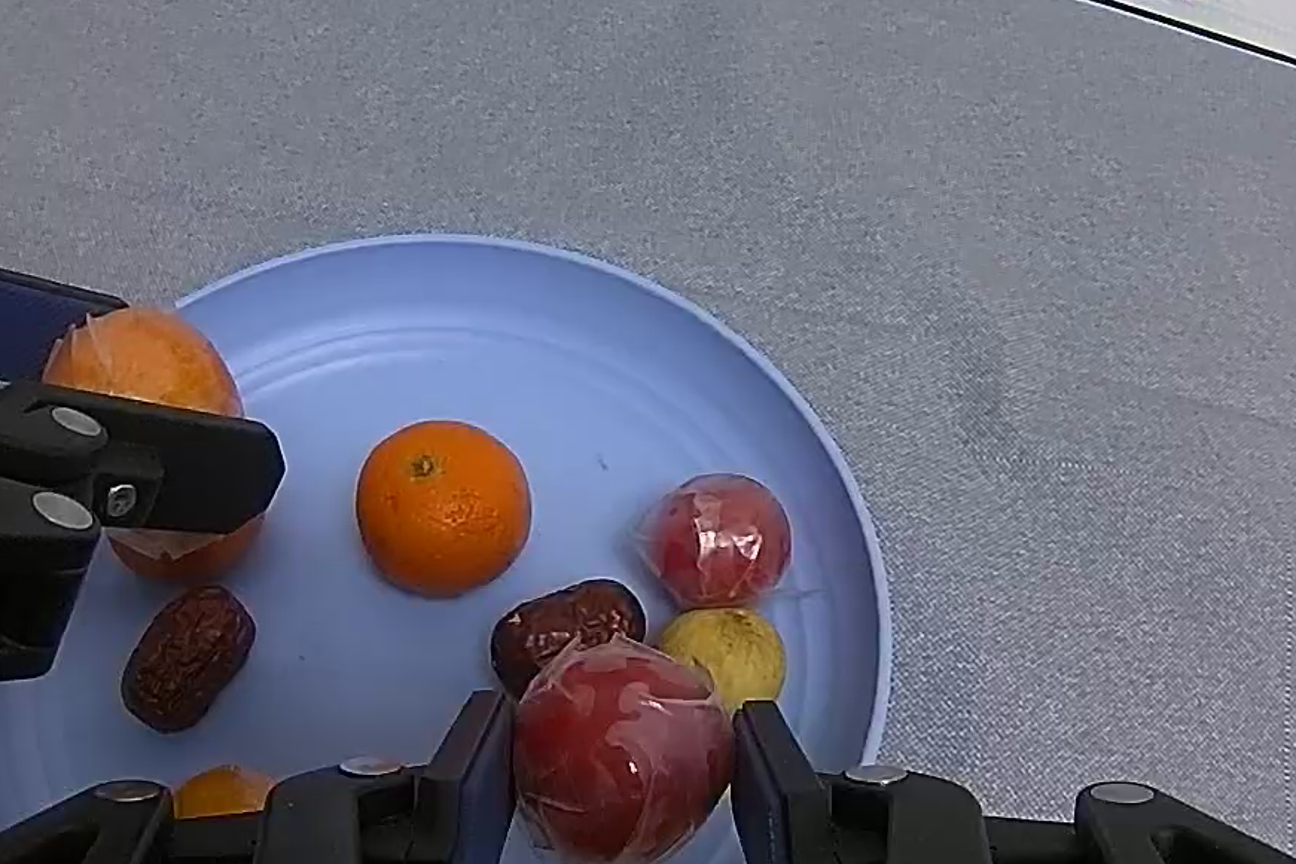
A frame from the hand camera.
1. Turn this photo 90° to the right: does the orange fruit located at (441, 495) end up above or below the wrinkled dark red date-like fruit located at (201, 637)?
below
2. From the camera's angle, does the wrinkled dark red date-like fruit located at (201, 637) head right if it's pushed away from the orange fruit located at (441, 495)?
no
